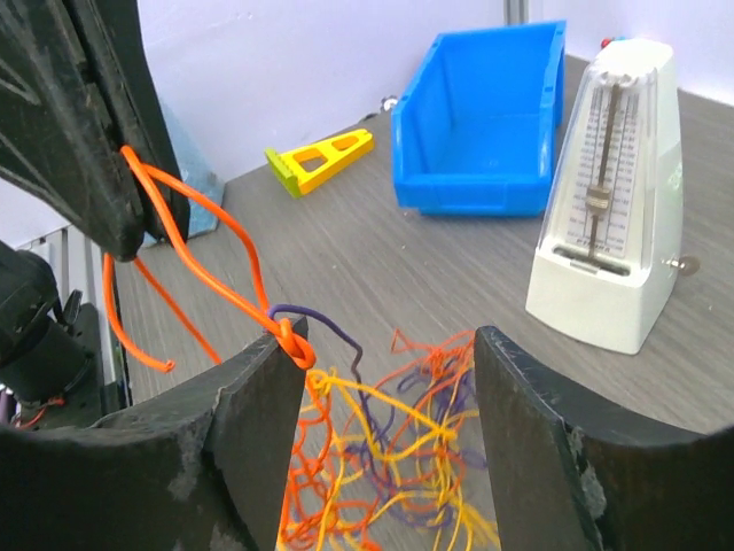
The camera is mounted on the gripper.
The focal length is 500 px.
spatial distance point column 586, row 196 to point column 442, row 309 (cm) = 16.3
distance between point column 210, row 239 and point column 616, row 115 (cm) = 46.7
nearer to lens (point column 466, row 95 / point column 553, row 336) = point column 553, row 336
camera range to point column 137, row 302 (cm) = 55.0
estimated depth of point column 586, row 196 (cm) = 31.3
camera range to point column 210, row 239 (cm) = 60.3
